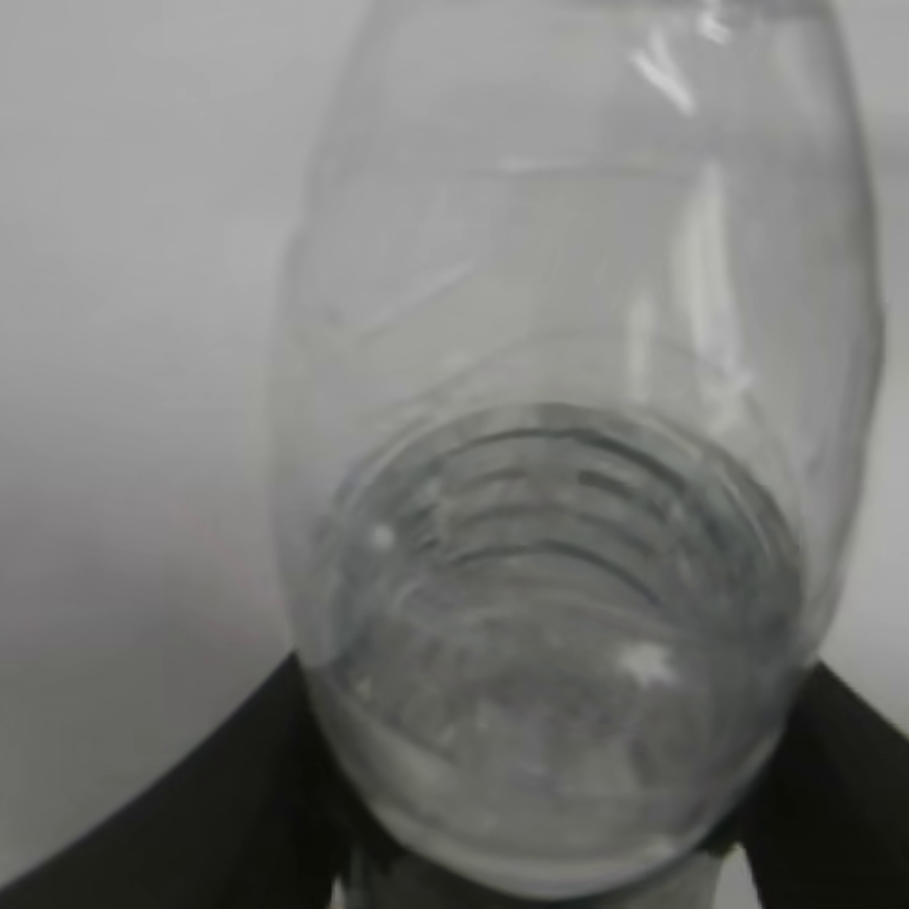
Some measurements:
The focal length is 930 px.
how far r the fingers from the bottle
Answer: roughly 14.9 centimetres
